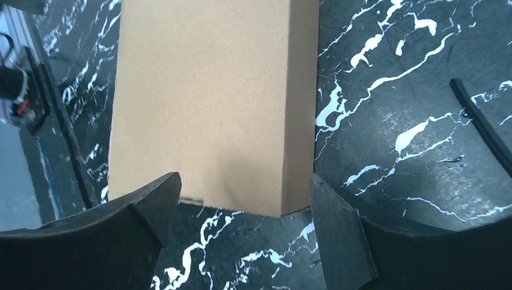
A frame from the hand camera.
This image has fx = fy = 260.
Which is closer to the gripper's jaws: the thin black strip at <491, 138>, or the plain brown cardboard box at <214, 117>?
Answer: plain brown cardboard box
